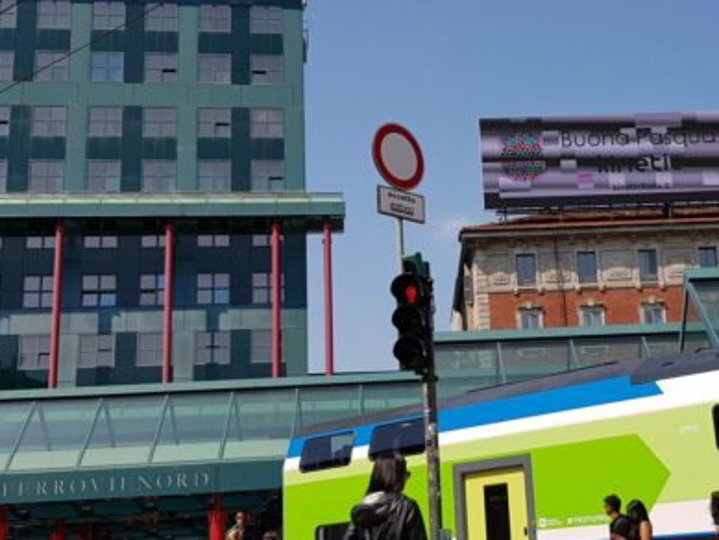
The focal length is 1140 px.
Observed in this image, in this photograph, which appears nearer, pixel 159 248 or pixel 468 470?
pixel 468 470

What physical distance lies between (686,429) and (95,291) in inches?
1631

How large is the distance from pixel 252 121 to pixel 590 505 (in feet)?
136

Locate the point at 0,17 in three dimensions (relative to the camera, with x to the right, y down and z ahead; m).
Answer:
(-16.18, -11.50, 54.51)

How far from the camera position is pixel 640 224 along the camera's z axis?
59.2 meters

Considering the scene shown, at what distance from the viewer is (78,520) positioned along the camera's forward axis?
32.7m

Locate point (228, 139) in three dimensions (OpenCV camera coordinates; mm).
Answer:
(-5916, -5952, 53357)

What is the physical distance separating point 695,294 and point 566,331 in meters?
8.45

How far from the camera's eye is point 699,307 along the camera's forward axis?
21.4 meters

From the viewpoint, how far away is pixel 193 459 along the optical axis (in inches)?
1119

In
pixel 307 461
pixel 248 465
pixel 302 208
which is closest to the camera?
pixel 307 461

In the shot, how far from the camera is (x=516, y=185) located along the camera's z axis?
59.4 metres

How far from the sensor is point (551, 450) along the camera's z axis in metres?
14.8

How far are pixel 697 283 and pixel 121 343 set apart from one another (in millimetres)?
33314

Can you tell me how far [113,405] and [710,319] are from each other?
1692 cm

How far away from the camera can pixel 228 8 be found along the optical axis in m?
55.0

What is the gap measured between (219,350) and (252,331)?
1608mm

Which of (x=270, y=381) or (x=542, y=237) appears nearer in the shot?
(x=270, y=381)

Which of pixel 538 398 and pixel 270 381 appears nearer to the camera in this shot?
pixel 538 398

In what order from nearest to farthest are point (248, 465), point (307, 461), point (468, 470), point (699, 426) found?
point (699, 426) < point (468, 470) < point (307, 461) < point (248, 465)

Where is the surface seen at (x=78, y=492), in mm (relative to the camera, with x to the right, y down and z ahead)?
(-6570, 5263, 28009)

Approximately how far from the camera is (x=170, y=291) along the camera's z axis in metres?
50.0

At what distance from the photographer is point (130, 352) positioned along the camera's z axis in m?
50.5
